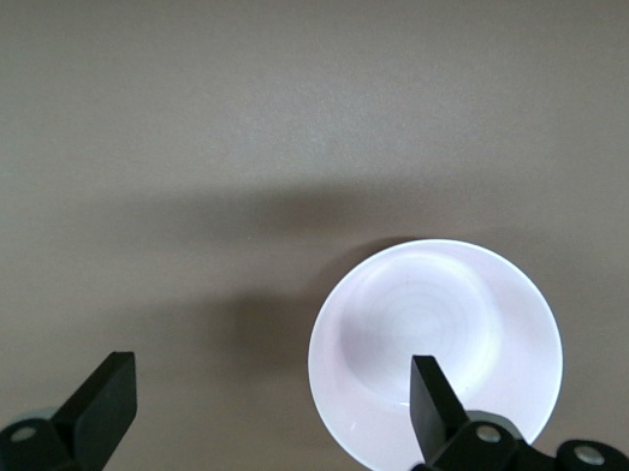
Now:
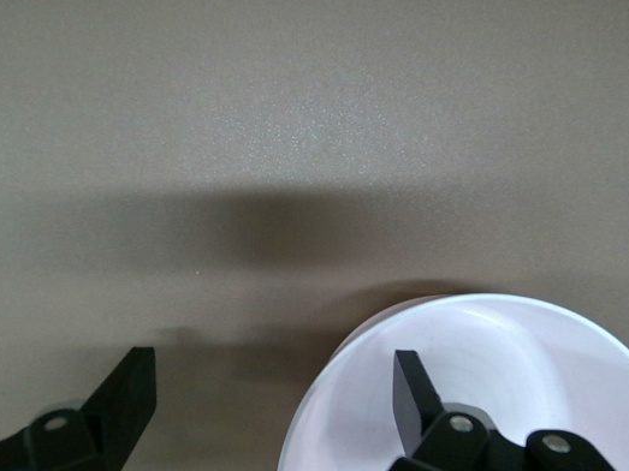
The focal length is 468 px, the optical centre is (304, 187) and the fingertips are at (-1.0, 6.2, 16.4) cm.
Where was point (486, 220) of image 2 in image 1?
[443, 195]
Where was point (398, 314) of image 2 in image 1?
[382, 259]
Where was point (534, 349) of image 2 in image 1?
[478, 281]
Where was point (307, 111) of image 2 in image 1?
[317, 126]
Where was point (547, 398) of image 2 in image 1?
[488, 314]
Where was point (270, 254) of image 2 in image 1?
[295, 225]
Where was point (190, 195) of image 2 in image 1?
[242, 187]
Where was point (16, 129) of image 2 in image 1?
[97, 147]
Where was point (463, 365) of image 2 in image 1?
[430, 293]
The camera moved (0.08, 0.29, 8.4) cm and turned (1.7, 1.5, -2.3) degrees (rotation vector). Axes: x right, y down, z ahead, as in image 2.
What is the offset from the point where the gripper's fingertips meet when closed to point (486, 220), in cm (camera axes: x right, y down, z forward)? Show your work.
Match in image 1: (443, 195)
Lens distortion: small
Without the rotation = (443, 195) rotated by (-1.7, -1.5, 2.3) degrees = (429, 214)
Shift in x = 429 − 486 = -57 px
Pixels from centre = 429 − 304 = 125 px
Depth = (focal length × move right − pixels from centre × move ahead) ÷ shift = (468 × 0.08 − 125 × 8.4) ÷ (-57) = (37.44 − 1050) ÷ (-57) = -1012.56 ÷ (-57) = 17.8 cm
Right of the camera = (x − centre x) × depth ÷ focal length = (486 − 304) × 17.8 ÷ 468 = 6.9 cm
Down from the camera = (y − centre y) × depth ÷ focal length = (220 − 187) × 17.8 ÷ 468 = 1.3 cm
From the fingertips = (right, down, depth) − fingertips = (6.9, 1.3, 17.8) − (-1.0, 6.2, 16.4) = (7.9, -4.9, 1.4) cm
Between the fingers? no
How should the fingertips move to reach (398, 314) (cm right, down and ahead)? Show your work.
Match in image 1: (382, 259)
Lens distortion: small
Without the rotation = (382, 259) rotated by (-1.7, -1.5, 2.3) degrees = (367, 276)
Shift in y = 276 − 314 = -38 px
Pixels from centre = 276 − 187 = 89 px
Depth = (focal length × move down − pixels from centre × move ahead) ÷ shift = (468 × 0.29 − 89 × 8.4) ÷ (-38) = (135.72 − 747.6) ÷ (-38) = -611.88 ÷ (-38) = 16.1 cm
Right of the camera = (x − centre x) × depth ÷ focal length = (398 − 304) × 16.1 ÷ 468 = 3.2 cm
Down from the camera = (y − centre y) × depth ÷ focal length = (314 − 187) × 16.1 ÷ 468 = 4.4 cm
From the fingertips = (right, down, depth) − fingertips = (3.2, 4.4, 16.1) − (-1.0, 6.2, 16.4) = (4.2, -1.8, -0.3) cm
Between the fingers? maybe
